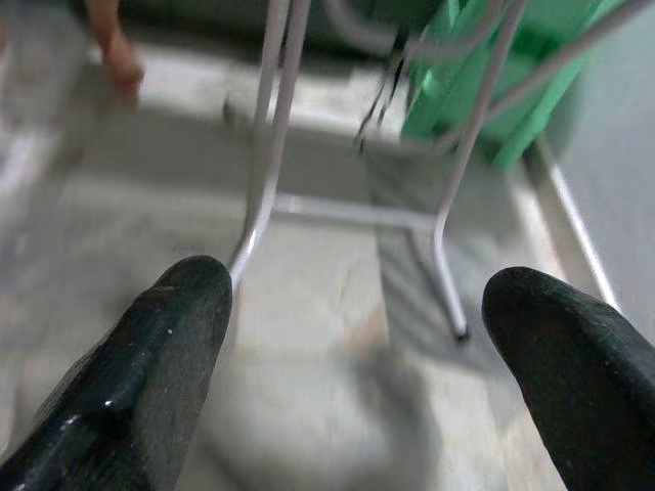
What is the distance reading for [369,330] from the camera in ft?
2.641

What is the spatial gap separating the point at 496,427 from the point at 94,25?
45.24 inches

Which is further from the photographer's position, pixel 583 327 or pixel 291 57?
pixel 291 57

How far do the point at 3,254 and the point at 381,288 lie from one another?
0.713 meters

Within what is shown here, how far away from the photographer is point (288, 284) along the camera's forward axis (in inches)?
32.08

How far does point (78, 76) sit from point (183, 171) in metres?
0.368

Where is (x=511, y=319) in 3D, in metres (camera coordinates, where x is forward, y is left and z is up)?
(0.091, -0.039, -0.016)

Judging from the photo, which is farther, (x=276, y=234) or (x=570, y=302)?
(x=276, y=234)

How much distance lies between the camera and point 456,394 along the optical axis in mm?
776

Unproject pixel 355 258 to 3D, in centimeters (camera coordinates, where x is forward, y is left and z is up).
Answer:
(88.1, -4.7, -2.6)

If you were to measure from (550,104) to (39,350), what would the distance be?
3.892 feet

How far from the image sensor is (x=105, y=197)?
84.5 cm

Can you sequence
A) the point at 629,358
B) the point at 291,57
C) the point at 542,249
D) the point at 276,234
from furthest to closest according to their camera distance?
the point at 542,249
the point at 276,234
the point at 291,57
the point at 629,358

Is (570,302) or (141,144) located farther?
(141,144)

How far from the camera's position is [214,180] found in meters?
0.912

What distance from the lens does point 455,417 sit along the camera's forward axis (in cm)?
75.1

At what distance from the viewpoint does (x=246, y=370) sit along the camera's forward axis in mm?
710

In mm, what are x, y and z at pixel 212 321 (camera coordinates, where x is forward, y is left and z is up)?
(87, 25, -16)

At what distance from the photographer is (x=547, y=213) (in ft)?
3.663

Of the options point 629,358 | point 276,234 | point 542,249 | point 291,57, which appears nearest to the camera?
point 629,358

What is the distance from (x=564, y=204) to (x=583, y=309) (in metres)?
1.130

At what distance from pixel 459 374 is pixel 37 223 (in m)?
0.857

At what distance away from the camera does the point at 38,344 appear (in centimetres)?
68.3
